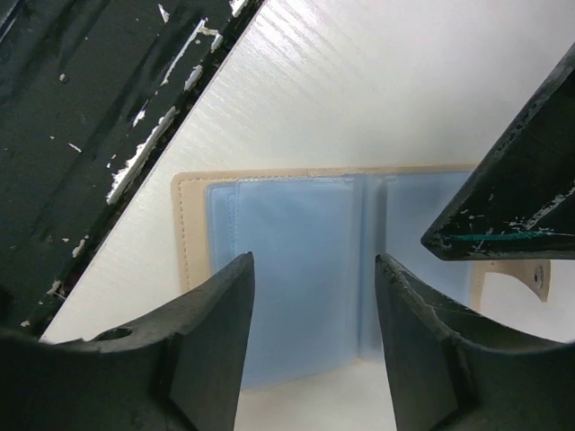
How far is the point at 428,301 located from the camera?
0.093 meters

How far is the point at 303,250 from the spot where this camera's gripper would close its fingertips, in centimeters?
3.7

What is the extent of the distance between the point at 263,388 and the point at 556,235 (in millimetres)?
151

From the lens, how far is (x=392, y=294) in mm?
111

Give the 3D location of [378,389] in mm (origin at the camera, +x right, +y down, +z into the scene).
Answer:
(51, 97, 213)

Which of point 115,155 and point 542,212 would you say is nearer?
point 542,212

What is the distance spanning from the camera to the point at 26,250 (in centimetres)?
16.2

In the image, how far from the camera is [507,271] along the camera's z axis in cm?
21.4

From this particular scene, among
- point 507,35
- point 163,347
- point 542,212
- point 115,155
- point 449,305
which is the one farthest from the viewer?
point 507,35

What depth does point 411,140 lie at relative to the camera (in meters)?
0.185

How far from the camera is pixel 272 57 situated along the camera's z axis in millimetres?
165

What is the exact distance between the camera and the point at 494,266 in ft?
0.693

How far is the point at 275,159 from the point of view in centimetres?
17.5

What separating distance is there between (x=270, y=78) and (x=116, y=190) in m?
0.079

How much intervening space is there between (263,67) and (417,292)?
0.375 feet

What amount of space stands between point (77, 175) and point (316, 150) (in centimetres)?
9.9

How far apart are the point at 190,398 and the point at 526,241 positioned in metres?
0.109

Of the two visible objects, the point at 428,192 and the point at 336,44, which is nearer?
the point at 336,44

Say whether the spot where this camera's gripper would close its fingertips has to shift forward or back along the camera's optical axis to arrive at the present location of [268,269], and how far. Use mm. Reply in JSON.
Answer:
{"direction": "forward", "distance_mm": 35}

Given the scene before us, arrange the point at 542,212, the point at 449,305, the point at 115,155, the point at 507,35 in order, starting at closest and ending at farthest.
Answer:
1. the point at 449,305
2. the point at 542,212
3. the point at 115,155
4. the point at 507,35

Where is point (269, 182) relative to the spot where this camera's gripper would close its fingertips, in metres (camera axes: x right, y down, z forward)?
(-0.018, -0.032, 0.027)

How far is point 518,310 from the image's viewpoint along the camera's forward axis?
8.72 inches

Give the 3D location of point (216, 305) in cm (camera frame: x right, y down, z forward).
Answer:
(-1.7, 2.2, 9.4)

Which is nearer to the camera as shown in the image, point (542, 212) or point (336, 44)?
point (542, 212)

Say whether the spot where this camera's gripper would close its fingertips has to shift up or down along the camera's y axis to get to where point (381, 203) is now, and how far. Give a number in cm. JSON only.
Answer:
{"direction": "up", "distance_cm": 2.3}

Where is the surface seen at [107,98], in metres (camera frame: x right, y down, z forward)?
(-0.069, -0.045, 0.156)
